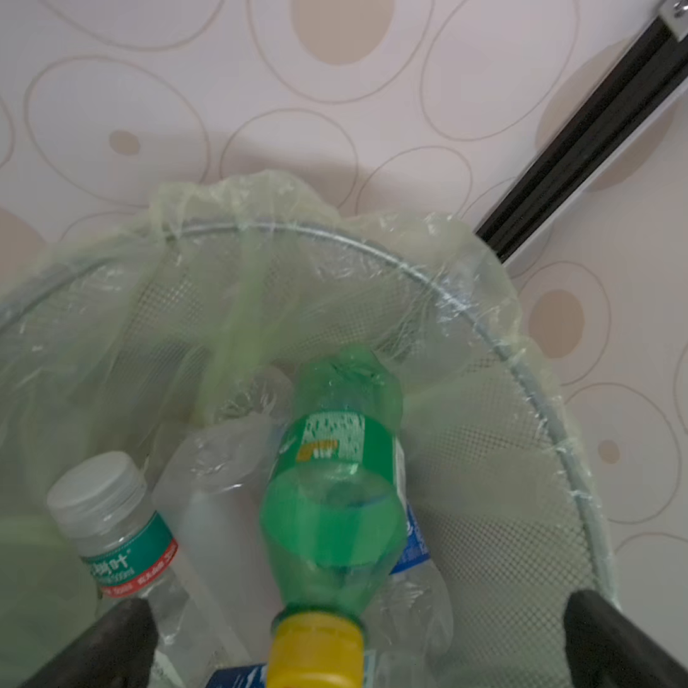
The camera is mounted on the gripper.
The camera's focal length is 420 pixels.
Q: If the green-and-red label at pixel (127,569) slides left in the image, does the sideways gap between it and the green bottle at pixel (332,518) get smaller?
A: no
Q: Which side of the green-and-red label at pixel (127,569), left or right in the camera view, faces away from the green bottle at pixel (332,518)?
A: left
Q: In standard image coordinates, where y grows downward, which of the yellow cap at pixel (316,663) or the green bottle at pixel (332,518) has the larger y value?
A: the yellow cap
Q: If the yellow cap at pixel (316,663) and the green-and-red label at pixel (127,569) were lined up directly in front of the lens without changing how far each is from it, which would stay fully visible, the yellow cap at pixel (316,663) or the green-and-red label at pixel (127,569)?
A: the yellow cap
